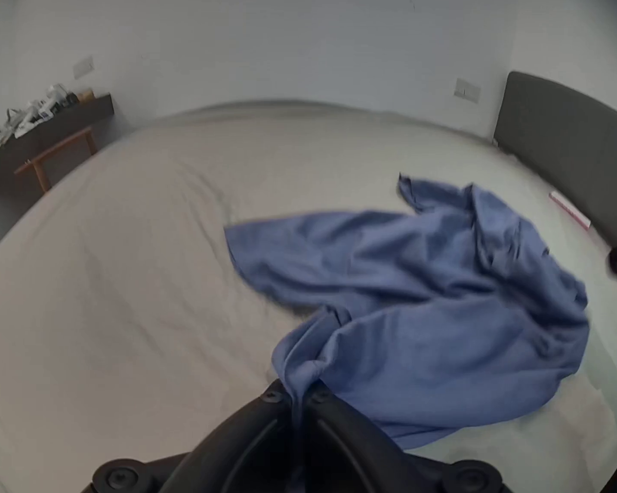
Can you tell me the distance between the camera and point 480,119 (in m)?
1.119

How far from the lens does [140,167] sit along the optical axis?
49.9 cm

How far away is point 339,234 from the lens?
299 mm

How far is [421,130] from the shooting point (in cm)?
90.7

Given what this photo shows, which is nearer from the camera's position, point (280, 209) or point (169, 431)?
point (169, 431)

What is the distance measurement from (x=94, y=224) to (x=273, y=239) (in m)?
0.333

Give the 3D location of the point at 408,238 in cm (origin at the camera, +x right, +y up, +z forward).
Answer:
(11.2, 1.0, 26.1)

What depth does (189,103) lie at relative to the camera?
107.3 centimetres

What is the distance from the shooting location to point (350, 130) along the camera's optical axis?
73.7 centimetres

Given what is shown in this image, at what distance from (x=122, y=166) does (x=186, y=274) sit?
539mm

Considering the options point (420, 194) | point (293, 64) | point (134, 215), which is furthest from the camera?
point (293, 64)

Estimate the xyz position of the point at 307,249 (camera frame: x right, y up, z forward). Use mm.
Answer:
(-1, -3, 274)

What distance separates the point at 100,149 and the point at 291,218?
167.0 cm

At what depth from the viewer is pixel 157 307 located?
0.685 feet

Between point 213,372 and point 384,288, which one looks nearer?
point 213,372

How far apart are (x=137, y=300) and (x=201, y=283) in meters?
0.076

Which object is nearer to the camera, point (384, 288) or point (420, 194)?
point (384, 288)

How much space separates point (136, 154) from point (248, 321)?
692 millimetres

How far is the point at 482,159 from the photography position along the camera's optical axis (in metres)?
0.739

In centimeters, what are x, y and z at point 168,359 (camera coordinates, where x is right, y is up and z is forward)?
(-12.0, -9.5, 17.0)

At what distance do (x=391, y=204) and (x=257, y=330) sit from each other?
29.1cm

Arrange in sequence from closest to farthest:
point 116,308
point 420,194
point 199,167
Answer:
point 116,308, point 420,194, point 199,167

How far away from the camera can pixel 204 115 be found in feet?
3.109
